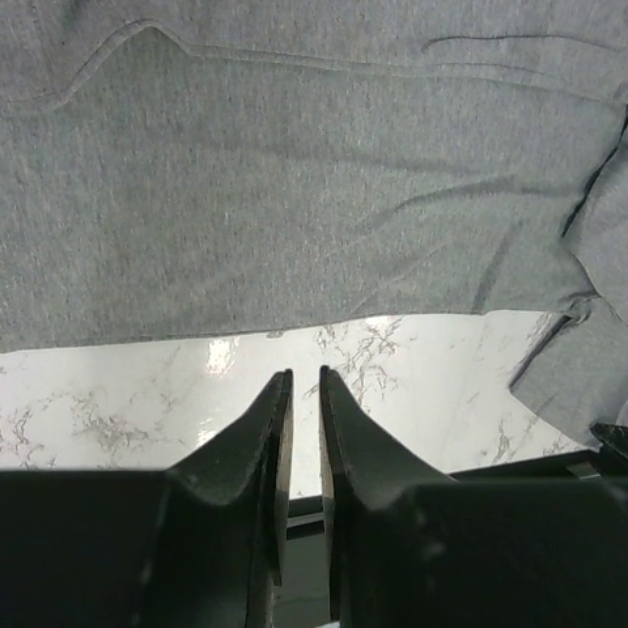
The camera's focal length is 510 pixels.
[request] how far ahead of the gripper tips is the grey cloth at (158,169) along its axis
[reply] About 12.9cm
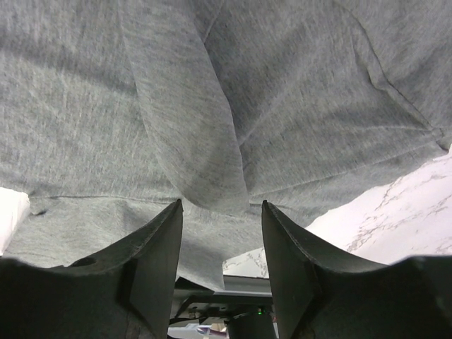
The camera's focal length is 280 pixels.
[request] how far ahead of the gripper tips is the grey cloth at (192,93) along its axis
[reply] About 3.1cm
